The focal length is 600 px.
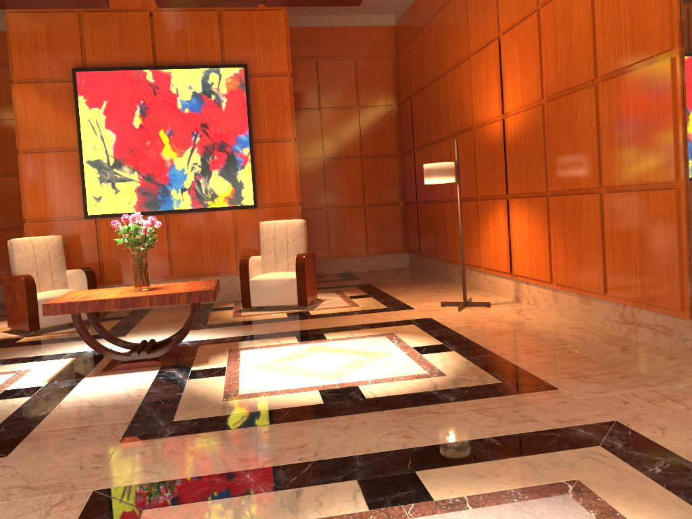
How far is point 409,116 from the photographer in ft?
30.4

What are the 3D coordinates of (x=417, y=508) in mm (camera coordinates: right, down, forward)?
(248, 951, 2087)

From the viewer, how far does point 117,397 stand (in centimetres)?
365

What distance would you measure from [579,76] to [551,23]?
642 millimetres

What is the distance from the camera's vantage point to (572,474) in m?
2.27

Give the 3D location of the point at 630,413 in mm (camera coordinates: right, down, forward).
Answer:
(1351, 846, 2839)

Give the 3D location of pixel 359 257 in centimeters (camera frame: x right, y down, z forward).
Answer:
(22, 36, 988)

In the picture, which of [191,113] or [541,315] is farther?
[191,113]

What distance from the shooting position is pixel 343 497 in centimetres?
220

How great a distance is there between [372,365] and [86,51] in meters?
5.31

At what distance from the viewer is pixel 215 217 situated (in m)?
7.29

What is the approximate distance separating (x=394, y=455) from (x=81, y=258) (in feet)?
18.5

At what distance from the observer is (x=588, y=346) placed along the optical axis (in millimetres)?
4133

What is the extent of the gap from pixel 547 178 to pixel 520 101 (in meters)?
0.85

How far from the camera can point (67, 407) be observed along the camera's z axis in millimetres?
3502

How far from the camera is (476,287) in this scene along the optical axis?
7.13 m

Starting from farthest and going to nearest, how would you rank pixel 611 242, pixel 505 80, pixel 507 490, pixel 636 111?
pixel 505 80
pixel 611 242
pixel 636 111
pixel 507 490

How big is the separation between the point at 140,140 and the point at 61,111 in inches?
37.3

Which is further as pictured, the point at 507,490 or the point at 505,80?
the point at 505,80

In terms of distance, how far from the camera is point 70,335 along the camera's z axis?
19.0 feet

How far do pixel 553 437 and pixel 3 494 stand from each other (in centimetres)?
230

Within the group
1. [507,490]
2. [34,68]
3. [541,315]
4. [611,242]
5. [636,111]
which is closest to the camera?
[507,490]

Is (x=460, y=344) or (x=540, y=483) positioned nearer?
(x=540, y=483)
